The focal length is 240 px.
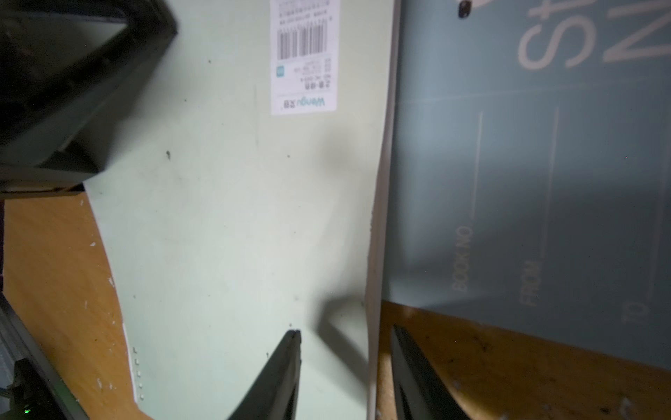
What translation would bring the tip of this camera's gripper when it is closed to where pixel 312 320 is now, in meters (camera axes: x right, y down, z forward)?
(-0.013, -0.001, 0.017)

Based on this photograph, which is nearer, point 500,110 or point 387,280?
point 500,110

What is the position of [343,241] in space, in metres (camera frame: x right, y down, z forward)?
(0.002, 0.013, 0.100)

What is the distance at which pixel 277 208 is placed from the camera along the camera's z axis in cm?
10.4

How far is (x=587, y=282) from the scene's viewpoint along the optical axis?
0.240 ft

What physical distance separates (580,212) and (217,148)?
0.14 m

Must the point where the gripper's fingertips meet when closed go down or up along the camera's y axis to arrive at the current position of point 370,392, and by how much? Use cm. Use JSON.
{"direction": "down", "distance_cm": 2.7}

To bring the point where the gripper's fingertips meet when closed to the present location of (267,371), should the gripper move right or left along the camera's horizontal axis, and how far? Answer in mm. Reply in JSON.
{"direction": "left", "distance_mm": 22}

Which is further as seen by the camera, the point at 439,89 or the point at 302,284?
the point at 302,284

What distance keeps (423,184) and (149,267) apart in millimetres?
176

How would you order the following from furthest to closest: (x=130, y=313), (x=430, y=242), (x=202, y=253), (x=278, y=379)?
(x=130, y=313), (x=202, y=253), (x=430, y=242), (x=278, y=379)

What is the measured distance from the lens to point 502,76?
0.256 feet

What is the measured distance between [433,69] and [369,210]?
5.3cm

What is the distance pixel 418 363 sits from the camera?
0.07 meters

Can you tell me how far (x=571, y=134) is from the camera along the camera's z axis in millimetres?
72

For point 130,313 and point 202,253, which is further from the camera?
point 130,313

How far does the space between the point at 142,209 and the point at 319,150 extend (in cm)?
12.6

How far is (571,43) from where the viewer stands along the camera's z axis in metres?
0.07

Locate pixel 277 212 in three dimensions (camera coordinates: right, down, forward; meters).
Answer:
(-0.027, 0.002, 0.105)

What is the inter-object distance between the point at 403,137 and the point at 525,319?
0.241ft

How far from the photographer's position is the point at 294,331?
0.292 feet

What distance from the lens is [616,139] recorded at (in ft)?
0.22

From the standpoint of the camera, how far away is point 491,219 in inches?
3.26

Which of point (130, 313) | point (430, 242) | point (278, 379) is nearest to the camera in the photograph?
point (278, 379)

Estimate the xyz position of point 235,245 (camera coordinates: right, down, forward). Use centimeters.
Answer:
(-5.3, 1.8, 12.2)

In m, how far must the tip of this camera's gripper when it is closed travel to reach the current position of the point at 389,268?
0.03

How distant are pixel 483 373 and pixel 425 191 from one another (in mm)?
68
